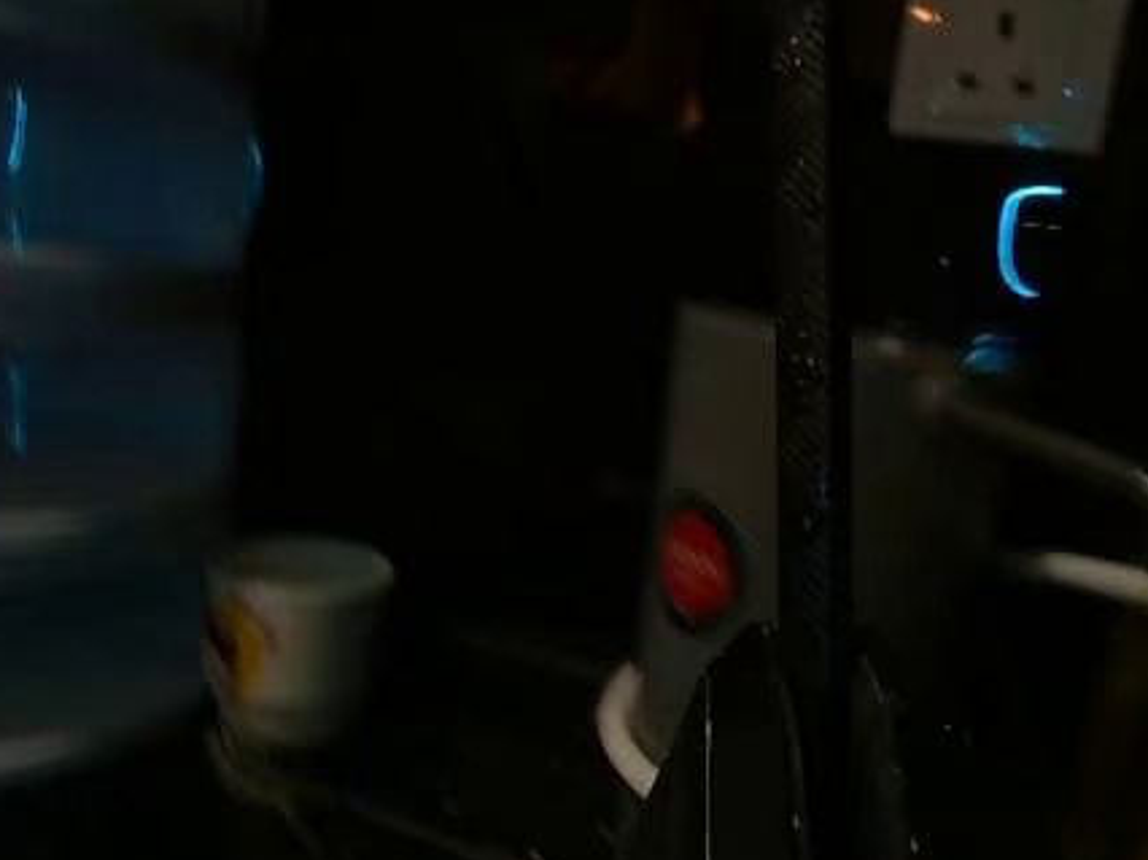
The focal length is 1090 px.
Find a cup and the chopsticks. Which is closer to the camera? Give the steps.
Cup: at (289, 632), depth ≈ 48.4 cm
Chopsticks: at (796, 217), depth ≈ 9.8 cm
Compare the depths: 9.8 < 48.4
Closer to the camera: chopsticks
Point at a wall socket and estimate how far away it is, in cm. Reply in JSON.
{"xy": [1014, 25], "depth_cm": 43.6}
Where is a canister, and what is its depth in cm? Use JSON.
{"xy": [704, 540], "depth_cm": 37.4}
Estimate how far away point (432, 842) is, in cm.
42.3
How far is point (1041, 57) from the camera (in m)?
0.433
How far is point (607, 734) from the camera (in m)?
0.382
